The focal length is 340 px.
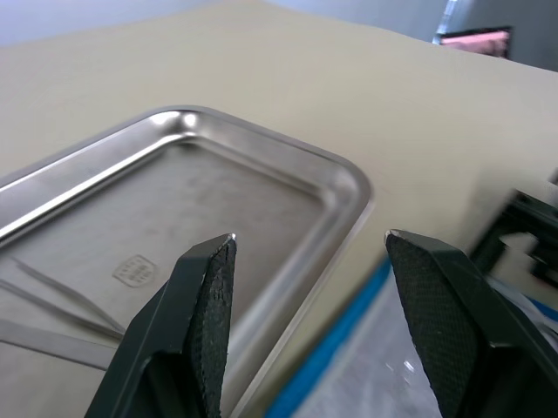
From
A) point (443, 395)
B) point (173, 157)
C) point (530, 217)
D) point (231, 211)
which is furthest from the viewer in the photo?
point (173, 157)

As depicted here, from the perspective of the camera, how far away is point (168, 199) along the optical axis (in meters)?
0.259

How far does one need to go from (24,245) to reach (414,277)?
232 millimetres

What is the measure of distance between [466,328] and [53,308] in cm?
19.9

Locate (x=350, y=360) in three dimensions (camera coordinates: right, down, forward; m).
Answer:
(0.034, 0.074, 0.165)

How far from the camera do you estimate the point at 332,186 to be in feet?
0.881

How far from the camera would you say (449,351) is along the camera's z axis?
0.219ft

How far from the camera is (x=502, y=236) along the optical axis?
20.8 cm

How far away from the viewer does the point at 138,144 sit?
28.2cm

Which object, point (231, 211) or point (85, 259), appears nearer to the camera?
point (85, 259)

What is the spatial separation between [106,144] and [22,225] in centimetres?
8.4

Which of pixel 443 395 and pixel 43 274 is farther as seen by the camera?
pixel 43 274

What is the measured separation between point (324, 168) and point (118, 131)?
0.551ft

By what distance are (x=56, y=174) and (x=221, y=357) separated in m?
0.220

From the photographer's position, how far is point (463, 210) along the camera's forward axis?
10.42 inches

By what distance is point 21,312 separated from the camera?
180 millimetres

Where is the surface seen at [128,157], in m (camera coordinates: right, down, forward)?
(-0.120, -0.040, 0.274)

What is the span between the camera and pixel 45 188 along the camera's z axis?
9.02 inches

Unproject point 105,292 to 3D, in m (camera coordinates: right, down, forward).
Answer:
(-0.098, 0.048, 0.192)

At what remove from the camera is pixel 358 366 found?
6.40 inches

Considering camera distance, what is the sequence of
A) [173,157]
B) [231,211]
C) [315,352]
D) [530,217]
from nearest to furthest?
[315,352], [530,217], [231,211], [173,157]

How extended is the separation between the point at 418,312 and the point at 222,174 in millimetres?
226

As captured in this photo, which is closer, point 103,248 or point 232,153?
point 103,248
